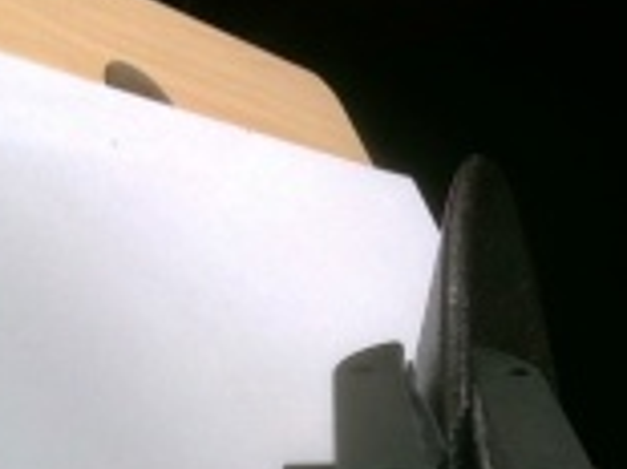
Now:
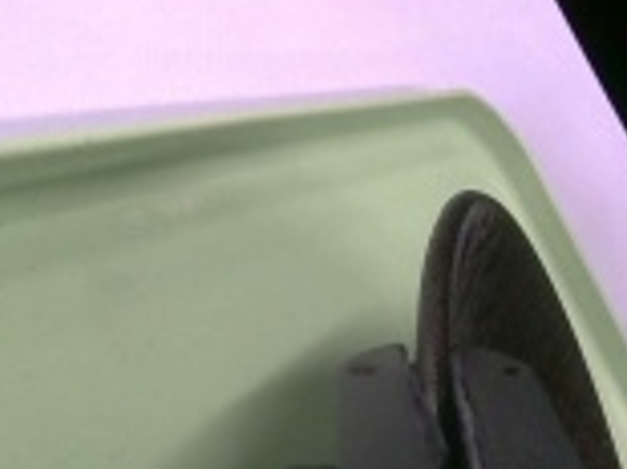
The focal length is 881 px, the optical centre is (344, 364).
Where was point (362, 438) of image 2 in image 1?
on the gripper
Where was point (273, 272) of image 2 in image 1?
out of view
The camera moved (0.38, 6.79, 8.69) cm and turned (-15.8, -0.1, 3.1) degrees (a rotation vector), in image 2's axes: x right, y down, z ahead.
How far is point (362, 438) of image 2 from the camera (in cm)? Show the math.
Same point in image 1: it moves with the camera, so can't triangulate
Estimated depth ≈ 9.2 cm
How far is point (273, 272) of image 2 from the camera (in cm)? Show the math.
Same point in image 1: out of view, so can't triangulate
Estimated depth ≈ 19.7 cm
